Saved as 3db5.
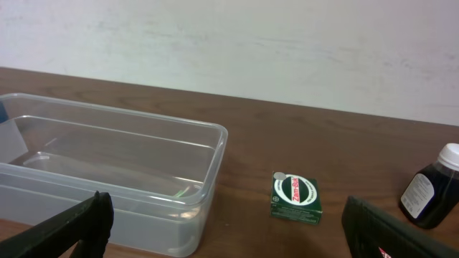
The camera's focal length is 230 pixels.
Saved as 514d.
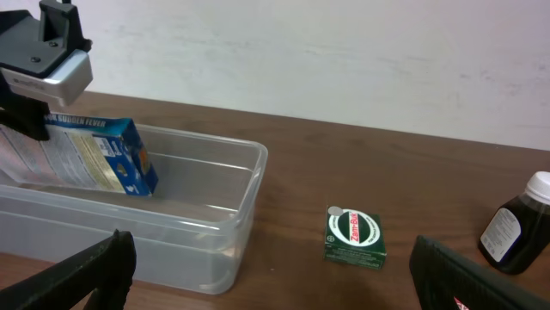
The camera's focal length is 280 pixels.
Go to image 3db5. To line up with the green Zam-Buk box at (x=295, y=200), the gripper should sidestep right.
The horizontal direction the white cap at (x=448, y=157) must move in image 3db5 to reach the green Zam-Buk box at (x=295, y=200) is left.
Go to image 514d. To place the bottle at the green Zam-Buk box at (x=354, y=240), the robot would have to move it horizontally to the left in the image.
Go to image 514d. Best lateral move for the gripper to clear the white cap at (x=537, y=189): left.
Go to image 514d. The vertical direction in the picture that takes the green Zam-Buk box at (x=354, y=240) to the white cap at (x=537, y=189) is up.
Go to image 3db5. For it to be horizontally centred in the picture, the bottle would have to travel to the left.
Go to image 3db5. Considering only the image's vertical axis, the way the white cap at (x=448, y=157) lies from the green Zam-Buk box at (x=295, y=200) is up.
